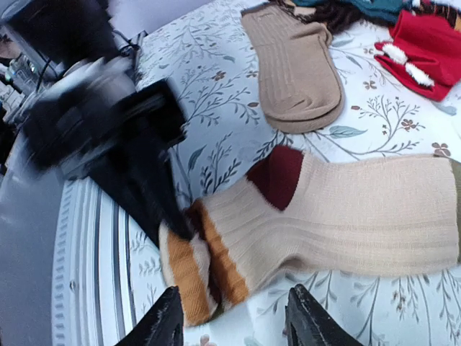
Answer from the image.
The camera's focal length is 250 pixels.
Tell me: right or left, which direction moves the gripper away from the brown sock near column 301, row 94? Left
Is the brown sock found to the left or right of the floral cloth near column 204, row 50 in this wrist-cam image? Right
Looking at the floral cloth near column 204, row 50, would the brown sock have to come closer to the camera or go farther from it to end up there? Farther
